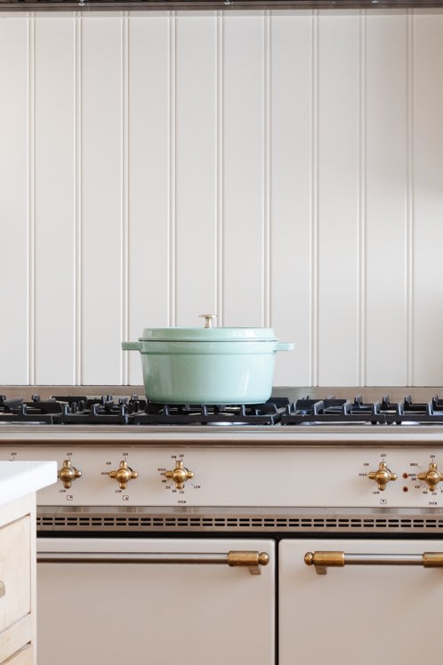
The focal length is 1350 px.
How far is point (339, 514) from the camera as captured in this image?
8.31 ft

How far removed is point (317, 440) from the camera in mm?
2528

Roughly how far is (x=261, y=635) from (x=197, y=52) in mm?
1389

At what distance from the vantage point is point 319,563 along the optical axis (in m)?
2.52

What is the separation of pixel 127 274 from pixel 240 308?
11.1 inches

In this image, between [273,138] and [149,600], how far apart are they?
1158mm

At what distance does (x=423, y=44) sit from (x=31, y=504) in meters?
1.67

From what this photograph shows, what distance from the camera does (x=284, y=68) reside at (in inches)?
124

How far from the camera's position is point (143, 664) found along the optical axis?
2.58 meters

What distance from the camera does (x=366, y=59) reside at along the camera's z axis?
313 centimetres

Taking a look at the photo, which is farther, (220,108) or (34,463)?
(220,108)

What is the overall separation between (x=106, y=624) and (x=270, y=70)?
4.41 ft

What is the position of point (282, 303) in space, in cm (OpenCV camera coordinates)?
(14, -7, 318)

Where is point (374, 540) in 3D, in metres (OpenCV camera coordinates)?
(0.29, 0.39, 2.53)

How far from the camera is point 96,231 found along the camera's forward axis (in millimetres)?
3244

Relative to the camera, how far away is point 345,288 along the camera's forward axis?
10.4 ft

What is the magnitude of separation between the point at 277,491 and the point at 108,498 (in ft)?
1.06

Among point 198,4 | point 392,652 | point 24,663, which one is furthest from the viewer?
point 198,4

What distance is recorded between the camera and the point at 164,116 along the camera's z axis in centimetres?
321

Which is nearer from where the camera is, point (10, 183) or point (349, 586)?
point (349, 586)

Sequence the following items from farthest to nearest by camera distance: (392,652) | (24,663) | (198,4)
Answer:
1. (198,4)
2. (392,652)
3. (24,663)

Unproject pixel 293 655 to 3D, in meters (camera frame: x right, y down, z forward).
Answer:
(0.14, 0.61, 2.55)

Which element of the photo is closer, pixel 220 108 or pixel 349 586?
pixel 349 586
